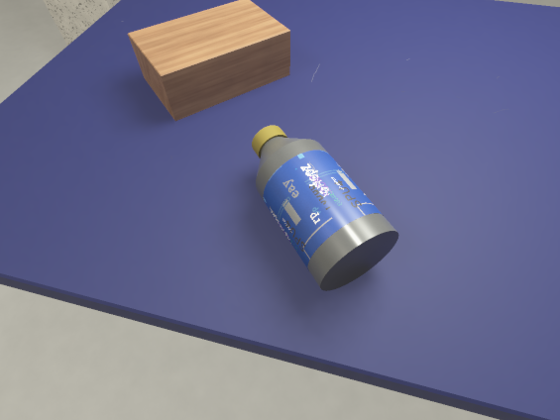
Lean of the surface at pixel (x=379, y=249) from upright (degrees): 0°
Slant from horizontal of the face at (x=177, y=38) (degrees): 0°
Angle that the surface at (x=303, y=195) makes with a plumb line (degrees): 60°
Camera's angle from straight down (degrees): 34°
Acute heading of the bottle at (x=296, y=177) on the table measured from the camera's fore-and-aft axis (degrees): 28°
